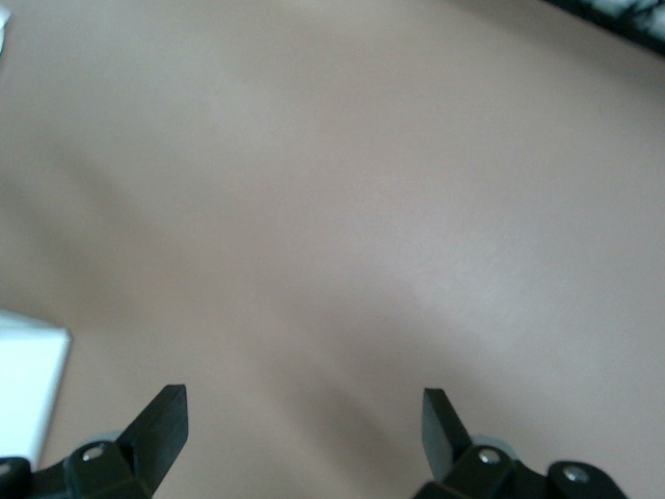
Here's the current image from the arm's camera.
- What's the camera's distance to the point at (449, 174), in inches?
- roughly 15.1 in
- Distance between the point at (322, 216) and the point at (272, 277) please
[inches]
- roughly 3.2 in
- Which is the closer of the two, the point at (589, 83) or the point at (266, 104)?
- the point at (589, 83)
